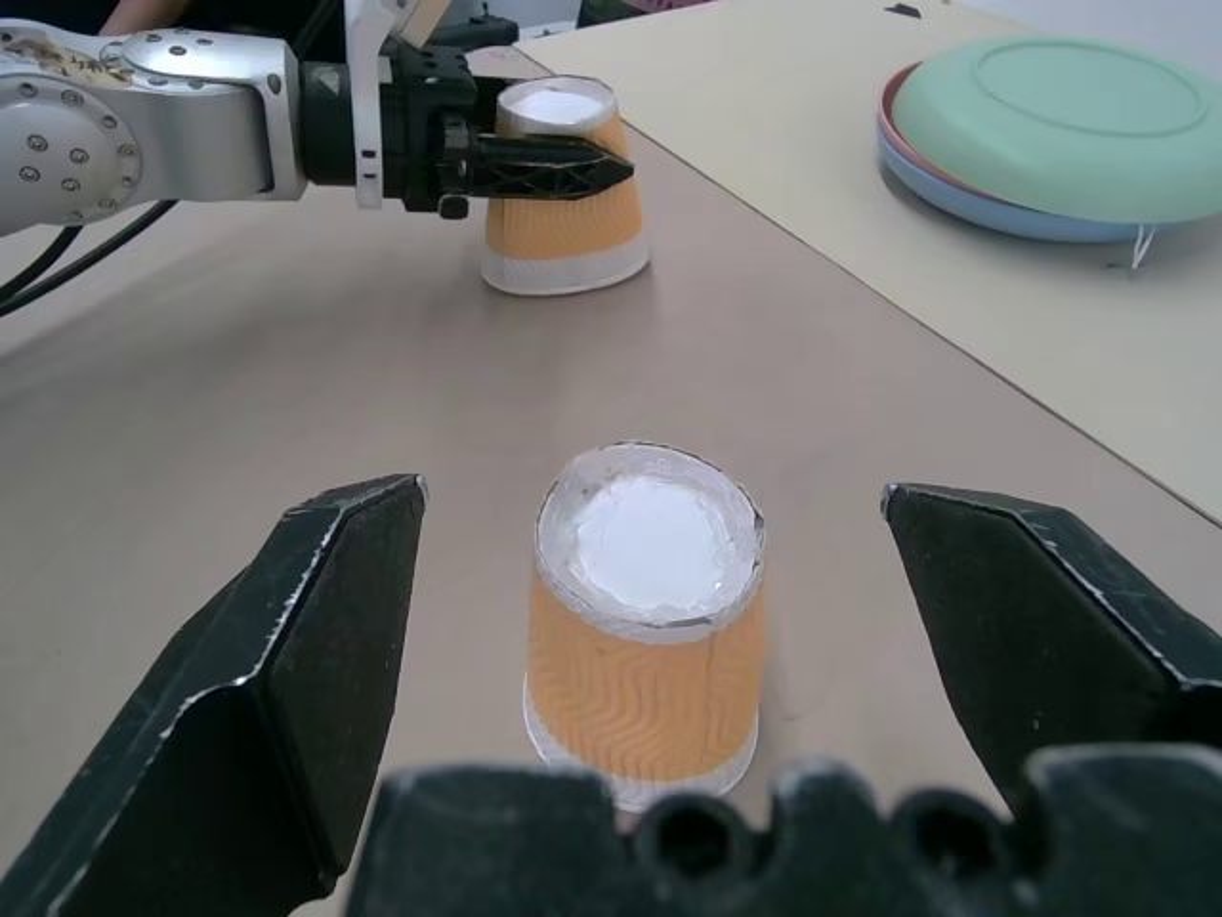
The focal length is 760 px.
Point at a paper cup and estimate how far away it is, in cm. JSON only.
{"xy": [646, 591], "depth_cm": 16.9}
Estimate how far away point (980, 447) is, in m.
0.308
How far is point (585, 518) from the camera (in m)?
0.182
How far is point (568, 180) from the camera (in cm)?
33.1
